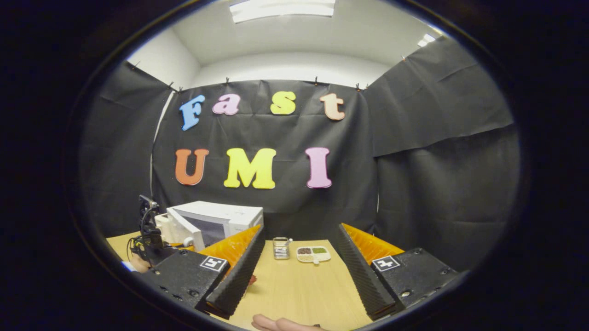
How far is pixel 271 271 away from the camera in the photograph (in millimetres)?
452

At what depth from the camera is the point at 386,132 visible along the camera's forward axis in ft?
2.813

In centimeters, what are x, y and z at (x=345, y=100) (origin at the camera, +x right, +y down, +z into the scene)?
(42.5, -65.9, 108.3)

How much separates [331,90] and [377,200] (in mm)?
1100

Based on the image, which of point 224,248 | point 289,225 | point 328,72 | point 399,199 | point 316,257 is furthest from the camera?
point 328,72

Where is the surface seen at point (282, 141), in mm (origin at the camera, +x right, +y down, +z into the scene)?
(-93, -225, 1031)

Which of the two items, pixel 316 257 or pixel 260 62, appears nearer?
pixel 316 257

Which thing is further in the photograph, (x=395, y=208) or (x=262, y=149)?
(x=262, y=149)

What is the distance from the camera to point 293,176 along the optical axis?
0.980m

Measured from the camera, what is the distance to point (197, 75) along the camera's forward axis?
135.4 centimetres

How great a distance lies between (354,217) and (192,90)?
1920 millimetres

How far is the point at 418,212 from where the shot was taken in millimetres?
568

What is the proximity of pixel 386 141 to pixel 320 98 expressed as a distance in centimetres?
65.3

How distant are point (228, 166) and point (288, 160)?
436 mm

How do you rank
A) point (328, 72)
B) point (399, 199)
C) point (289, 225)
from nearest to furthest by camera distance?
point (399, 199) < point (289, 225) < point (328, 72)

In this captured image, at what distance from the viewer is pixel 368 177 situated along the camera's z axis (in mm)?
975

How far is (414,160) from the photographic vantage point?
2.086ft

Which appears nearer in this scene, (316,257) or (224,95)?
(316,257)

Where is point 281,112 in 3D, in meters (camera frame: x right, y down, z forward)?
(-0.107, -0.489, 1.052)

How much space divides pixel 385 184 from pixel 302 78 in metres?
1.283

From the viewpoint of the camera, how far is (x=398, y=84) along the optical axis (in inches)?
26.26

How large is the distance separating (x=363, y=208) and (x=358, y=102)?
38.24 inches

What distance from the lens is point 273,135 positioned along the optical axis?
1032 mm
